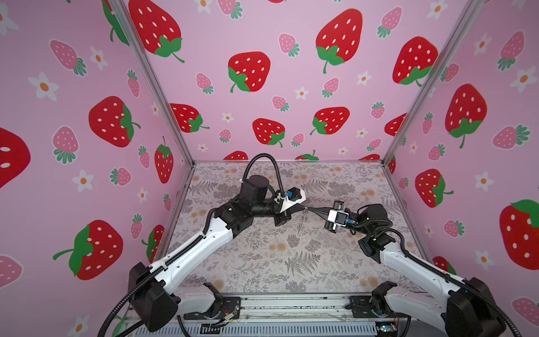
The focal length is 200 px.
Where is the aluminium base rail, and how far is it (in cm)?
(272, 308), 76.7 cm
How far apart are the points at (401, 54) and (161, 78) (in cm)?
100.8
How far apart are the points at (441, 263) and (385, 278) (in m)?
0.259
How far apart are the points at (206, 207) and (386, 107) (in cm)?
103.3
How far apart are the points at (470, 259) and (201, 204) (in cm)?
111.9
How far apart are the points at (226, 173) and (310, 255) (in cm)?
64.3
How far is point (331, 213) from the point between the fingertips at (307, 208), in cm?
11.3
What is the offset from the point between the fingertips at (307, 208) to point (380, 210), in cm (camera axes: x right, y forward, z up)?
19.4, -9.0, 0.5
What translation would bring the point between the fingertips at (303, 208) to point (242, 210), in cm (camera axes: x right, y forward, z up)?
-17.9, -13.3, 1.2
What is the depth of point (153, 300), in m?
0.380
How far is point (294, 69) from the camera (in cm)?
87.9
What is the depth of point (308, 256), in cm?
88.2
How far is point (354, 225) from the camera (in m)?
0.560
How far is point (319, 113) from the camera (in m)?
1.038
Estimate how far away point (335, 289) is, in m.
0.799
